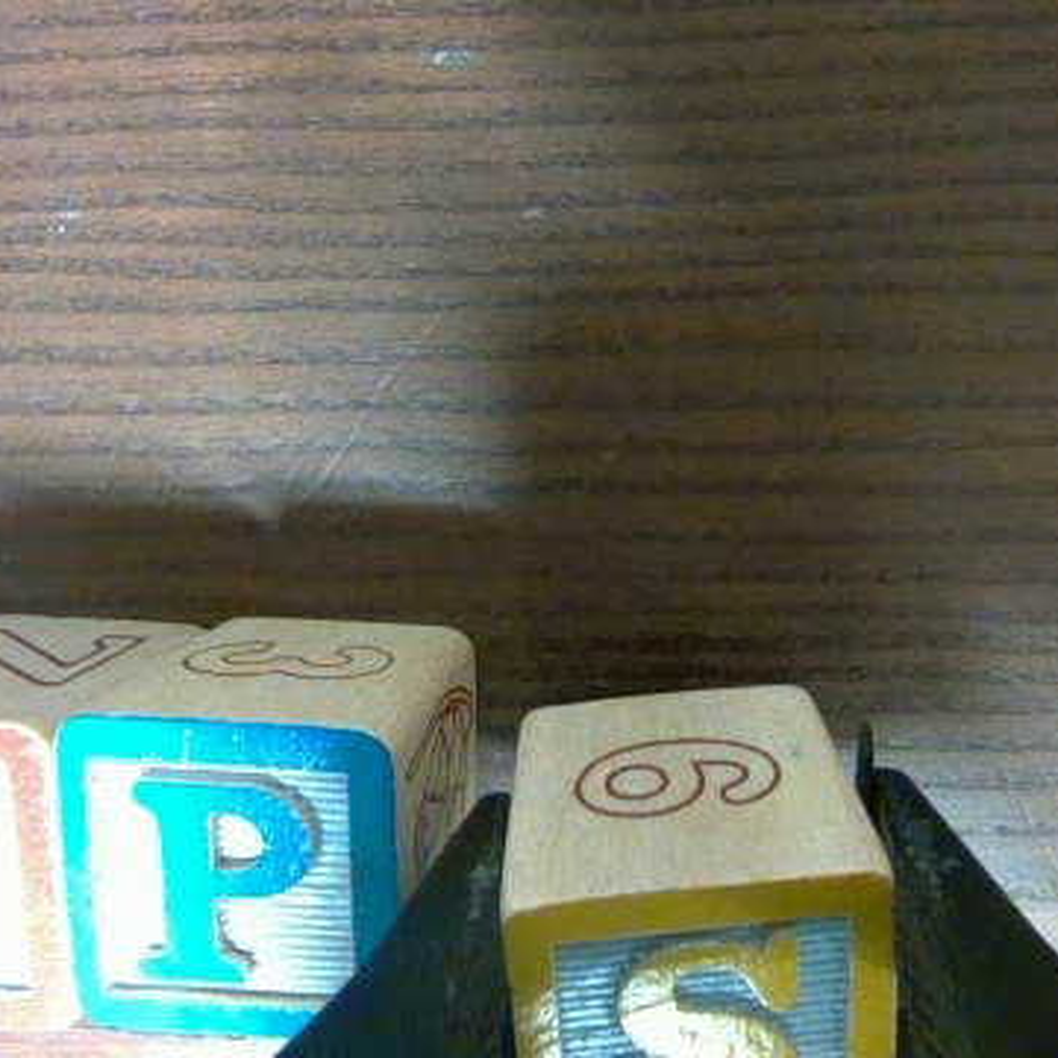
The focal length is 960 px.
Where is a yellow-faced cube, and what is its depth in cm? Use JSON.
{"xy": [695, 862], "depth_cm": 7.5}
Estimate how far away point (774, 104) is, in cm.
9.8
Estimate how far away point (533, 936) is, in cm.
7.0
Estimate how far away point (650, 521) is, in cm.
10.6
